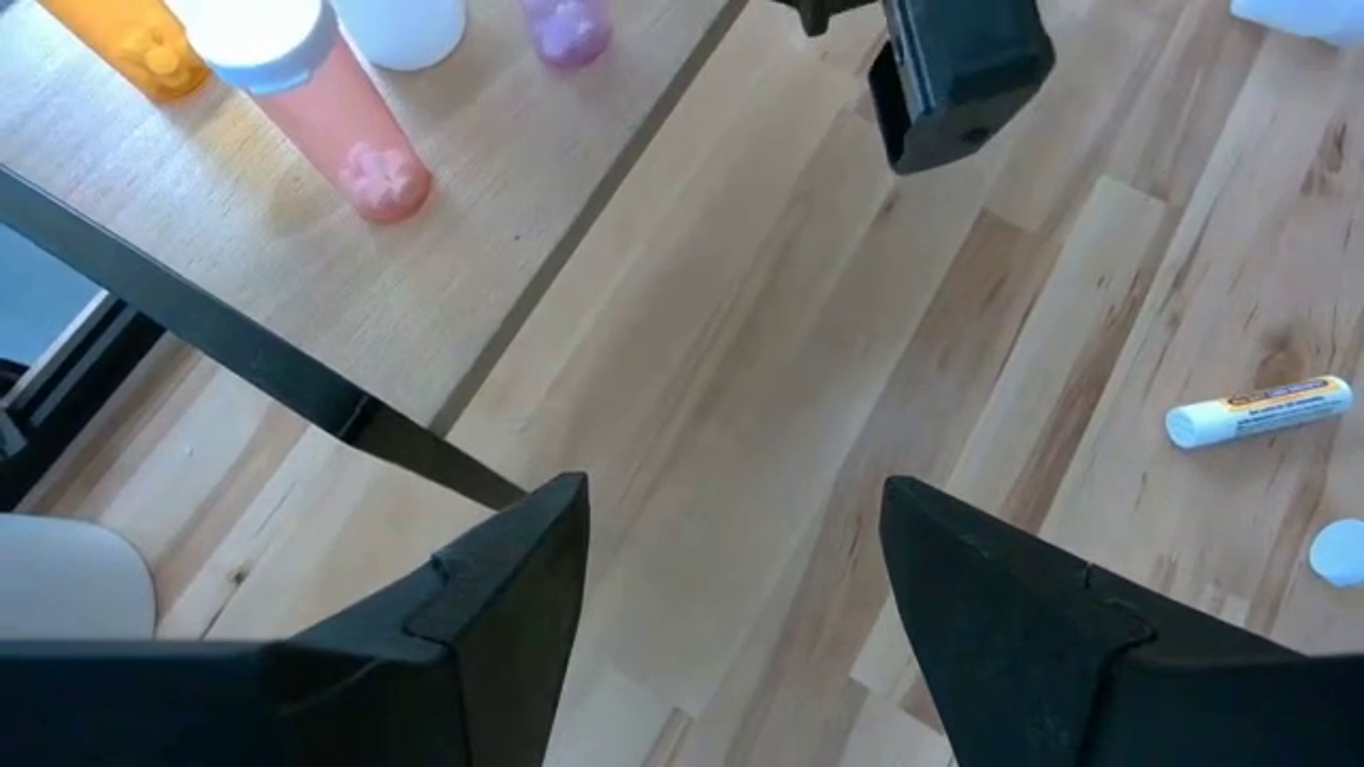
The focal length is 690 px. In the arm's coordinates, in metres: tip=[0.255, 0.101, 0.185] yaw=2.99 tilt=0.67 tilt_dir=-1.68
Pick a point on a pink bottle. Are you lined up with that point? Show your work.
Pink bottle: pixel (271, 45)
Spot straight below the gripper: (729, 578)
Error right in the picture ~ -0.088 m
Error up in the picture ~ 0.086 m
Picture right, in the arm's axes = (cos(yaw), sin(yaw)) = (cos(2.99), sin(2.99)) = (-0.989, 0.151)
Picture up, in the arm's axes = (-sin(yaw), cos(yaw)) = (-0.151, -0.989)
Move = error right * picture right + error up * picture up = -0.088 * (-0.989, 0.151) + 0.086 * (-0.151, -0.989) = (0.074, -0.098) m
Goal = tip + move = (0.255, 0.101) + (0.074, -0.098) = (0.329, 0.003) m
Length of the move = sqrt(0.074**2 + (-0.098)**2) = 0.123 m
Lined up (within 0.02 m)? 0.123 >= 0.02, so no
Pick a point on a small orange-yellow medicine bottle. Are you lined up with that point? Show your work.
Small orange-yellow medicine bottle: pixel (120, 39)
Spot straight below the gripper: (729, 578)
Error right in the picture ~ -0.165 m
Error up in the picture ~ 0.133 m
Picture right, in the arm's axes = (cos(yaw), sin(yaw)) = (cos(2.99), sin(2.99)) = (-0.989, 0.151)
Picture up, in the arm's axes = (-sin(yaw), cos(yaw)) = (-0.151, -0.989)
Move = error right * picture right + error up * picture up = -0.165 * (-0.989, 0.151) + 0.133 * (-0.151, -0.989) = (0.143, -0.156) m
Goal = tip + move = (0.255, 0.101) + (0.143, -0.156) = (0.398, -0.055) m
Length of the move = sqrt(0.143**2 + (-0.156)**2) = 0.212 m
Lined up (within 0.02 m)? 0.212 >= 0.02, so no
